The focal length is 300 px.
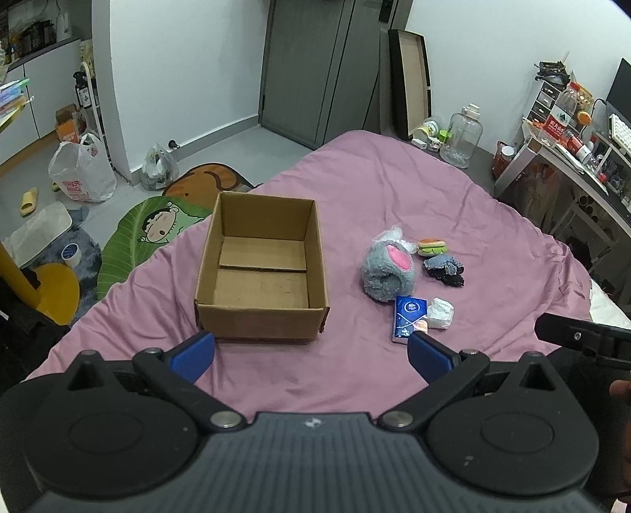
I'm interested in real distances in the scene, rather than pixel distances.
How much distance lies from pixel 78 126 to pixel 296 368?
1.789 metres

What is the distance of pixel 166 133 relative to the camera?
118.1cm

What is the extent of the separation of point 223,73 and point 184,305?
1353mm

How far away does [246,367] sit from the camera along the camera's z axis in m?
0.355

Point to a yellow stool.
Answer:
[55, 292]

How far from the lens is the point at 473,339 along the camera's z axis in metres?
0.406

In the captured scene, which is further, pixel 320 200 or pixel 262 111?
pixel 262 111

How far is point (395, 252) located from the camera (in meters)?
0.421

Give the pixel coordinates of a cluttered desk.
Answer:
(571, 149)

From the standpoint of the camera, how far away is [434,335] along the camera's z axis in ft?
1.342

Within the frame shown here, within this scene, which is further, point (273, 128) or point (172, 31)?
point (273, 128)

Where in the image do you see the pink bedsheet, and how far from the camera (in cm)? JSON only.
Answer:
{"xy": [394, 190], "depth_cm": 63.1}

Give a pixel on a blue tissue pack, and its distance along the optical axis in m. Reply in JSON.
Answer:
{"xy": [408, 319], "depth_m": 0.403}

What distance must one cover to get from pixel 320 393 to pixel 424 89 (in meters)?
1.204

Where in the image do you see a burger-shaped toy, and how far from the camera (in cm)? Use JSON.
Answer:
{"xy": [432, 246], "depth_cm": 48.7}

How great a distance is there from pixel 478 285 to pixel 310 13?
1419 mm

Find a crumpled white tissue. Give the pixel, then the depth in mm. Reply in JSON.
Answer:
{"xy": [441, 312], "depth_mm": 409}

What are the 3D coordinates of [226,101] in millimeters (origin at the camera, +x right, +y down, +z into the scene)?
(-459, -877, 1365)

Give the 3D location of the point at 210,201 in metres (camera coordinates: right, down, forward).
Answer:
(-0.429, -0.264, 1.171)

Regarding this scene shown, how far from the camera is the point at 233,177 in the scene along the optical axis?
1293mm

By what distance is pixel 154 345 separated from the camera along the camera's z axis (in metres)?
0.344

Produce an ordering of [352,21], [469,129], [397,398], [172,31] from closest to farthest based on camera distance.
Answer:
[397,398], [469,129], [172,31], [352,21]

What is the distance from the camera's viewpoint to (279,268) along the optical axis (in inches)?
17.63
